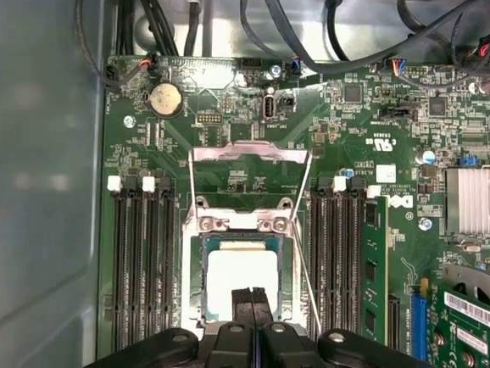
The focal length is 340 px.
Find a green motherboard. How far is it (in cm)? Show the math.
Pixel: (241, 162)
Edge pixels: (102, 205), (458, 215)
Span in pixels = √((458 - 102)² + (215 - 205)²) = 356 px
Actual span ≈ 22.6 cm
Distance from the camera = focal length × actual span / span in pixels = 340 × 22.6 / 356 = 21.6 cm
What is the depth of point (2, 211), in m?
0.122
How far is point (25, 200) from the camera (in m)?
0.136
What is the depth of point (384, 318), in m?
0.185
